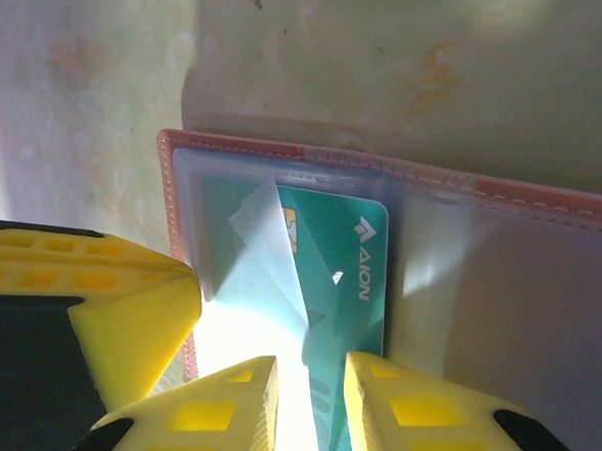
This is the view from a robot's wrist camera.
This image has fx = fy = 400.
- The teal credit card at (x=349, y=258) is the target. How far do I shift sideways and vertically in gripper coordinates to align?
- 0.8 cm right, 2.6 cm up.
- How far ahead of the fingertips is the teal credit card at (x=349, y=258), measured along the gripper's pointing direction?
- Approximately 0.8 cm.
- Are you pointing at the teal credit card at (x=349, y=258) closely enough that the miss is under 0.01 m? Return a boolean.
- False
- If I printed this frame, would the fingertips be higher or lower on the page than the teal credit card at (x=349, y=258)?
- Lower.
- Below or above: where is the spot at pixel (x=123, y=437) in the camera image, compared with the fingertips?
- Below.
